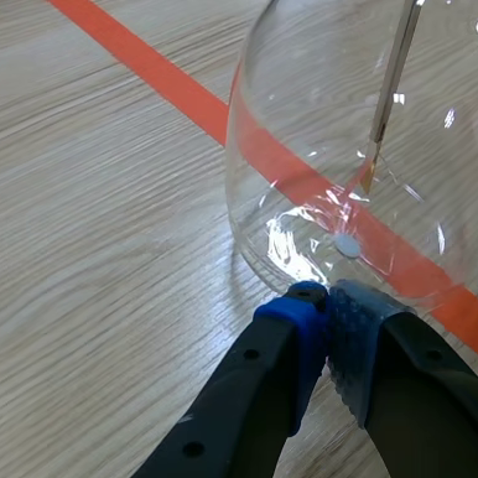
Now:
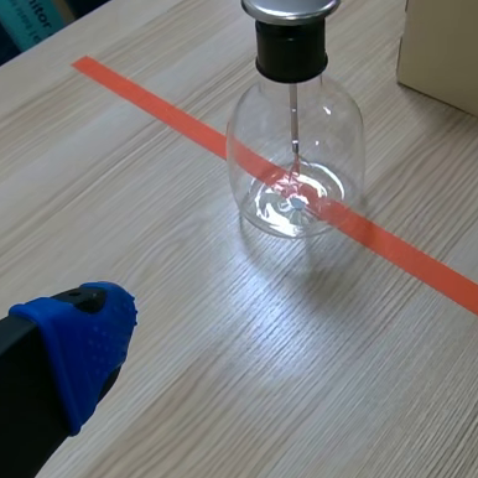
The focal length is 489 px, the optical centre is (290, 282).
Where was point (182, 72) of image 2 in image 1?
[179, 5]
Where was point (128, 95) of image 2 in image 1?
[83, 22]
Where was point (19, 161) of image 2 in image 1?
out of view
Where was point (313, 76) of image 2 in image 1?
out of view
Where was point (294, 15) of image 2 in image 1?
out of view
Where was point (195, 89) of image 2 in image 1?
[193, 31]
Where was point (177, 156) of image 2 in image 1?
[139, 125]
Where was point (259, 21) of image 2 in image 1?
out of view
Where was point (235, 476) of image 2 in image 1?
out of view
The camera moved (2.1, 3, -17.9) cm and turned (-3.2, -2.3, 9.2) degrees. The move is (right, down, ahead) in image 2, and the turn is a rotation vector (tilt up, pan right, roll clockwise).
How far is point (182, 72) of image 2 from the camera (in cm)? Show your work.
Match in image 1: (179, 5)
Lens distortion: small
Corrected for the turn = (179, 5) rotated by (3.2, 2.3, -9.2) degrees = (150, -9)
Disparity in y = -9 - 72 = -81 px
Pixels from centre = -9 - 282 = -291 px
Depth = (focal length * move down - pixels from centre * move ahead) / disparity = (489 * 3 - (-291) * (-17.9)) / (-81) = (1467 - 5208.9) / (-81) = -3741.9 / (-81) = 46.2 cm
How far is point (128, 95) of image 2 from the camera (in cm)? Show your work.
Match in image 1: (83, 22)
Lens distortion: small
Corrected for the turn = (83, 22) rotated by (3.2, 2.3, -9.2) degrees = (59, 27)
Disparity in x = 59 - 128 = -69 px
Pixels from centre = 59 - 290 = -231 px
Depth = (focal length * move right - pixels from centre * move ahead) / disparity = (489 * 2.1 - (-231) * (-17.9)) / (-69) = (1026.9 - 4134.9) / (-69) = -3108 / (-69) = 45.0 cm
